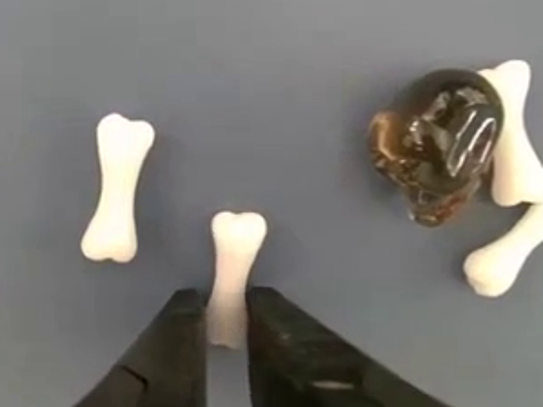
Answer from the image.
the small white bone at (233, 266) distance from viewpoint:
10 centimetres.
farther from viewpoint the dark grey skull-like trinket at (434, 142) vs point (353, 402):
The dark grey skull-like trinket at (434, 142).
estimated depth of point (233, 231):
10 centimetres.
